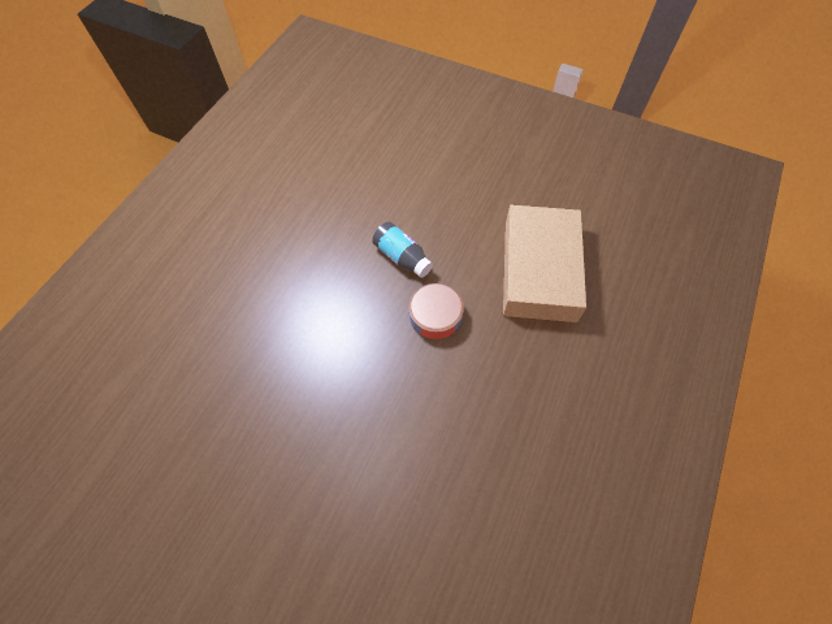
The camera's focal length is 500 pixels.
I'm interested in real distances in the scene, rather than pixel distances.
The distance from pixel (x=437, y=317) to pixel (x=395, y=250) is 13.6 cm.
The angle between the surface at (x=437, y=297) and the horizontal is 0°.
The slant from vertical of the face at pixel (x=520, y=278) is 90°.
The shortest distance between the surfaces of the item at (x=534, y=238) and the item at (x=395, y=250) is 12.0 cm.
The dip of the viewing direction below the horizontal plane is 63°.
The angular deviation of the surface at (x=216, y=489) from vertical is 90°.
